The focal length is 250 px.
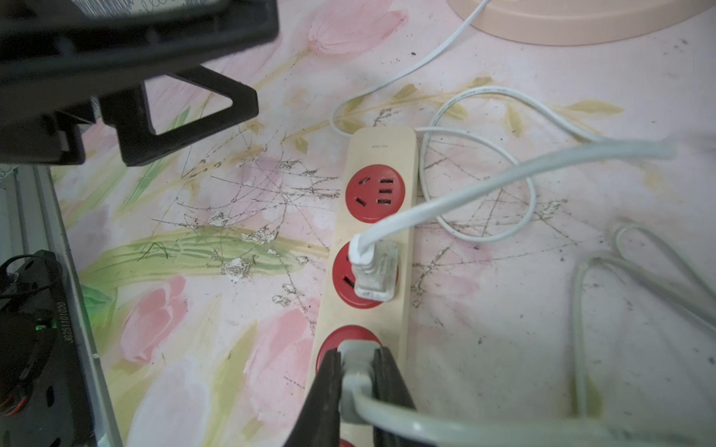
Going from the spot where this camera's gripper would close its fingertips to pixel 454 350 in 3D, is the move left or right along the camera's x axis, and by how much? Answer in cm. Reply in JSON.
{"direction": "right", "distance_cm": 5.4}

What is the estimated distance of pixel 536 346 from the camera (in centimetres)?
12.9

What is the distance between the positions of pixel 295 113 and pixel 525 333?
9.45 inches

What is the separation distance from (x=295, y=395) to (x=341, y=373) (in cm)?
9.4

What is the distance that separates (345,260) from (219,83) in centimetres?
12.3

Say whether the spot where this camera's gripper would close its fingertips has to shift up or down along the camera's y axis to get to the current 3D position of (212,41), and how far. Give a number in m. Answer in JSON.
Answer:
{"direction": "up", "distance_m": 0.093}

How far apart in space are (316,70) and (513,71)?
0.583 ft

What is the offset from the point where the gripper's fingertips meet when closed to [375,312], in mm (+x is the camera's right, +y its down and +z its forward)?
(10, -5, 35)

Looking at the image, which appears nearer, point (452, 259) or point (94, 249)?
point (452, 259)

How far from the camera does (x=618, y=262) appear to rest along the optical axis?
13.2 cm

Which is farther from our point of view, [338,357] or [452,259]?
[452,259]

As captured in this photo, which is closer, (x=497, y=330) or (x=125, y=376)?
(x=497, y=330)

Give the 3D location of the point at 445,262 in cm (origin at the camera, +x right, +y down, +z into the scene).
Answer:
(5.7, 2.5, 15.7)

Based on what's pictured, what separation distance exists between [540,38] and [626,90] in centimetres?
6.6

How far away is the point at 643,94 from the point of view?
0.160 metres

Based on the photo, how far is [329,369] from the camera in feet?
0.264

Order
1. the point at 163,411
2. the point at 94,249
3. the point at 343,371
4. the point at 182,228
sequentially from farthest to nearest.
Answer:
the point at 94,249 > the point at 182,228 > the point at 163,411 > the point at 343,371

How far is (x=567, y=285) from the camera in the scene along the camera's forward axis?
135 mm

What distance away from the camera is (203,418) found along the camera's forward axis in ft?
0.533

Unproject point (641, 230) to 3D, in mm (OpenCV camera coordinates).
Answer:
(155, 6, 135)

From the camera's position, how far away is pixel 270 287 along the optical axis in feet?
0.602

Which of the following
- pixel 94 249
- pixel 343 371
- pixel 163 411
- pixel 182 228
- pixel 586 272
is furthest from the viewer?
pixel 94 249

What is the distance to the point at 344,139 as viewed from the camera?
0.215 meters

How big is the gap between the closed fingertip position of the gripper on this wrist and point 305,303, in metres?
0.084

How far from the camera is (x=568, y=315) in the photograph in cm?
13.0

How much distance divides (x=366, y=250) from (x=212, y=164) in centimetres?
22.3

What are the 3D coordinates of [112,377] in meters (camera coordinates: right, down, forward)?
(-0.187, 0.115, 0.193)
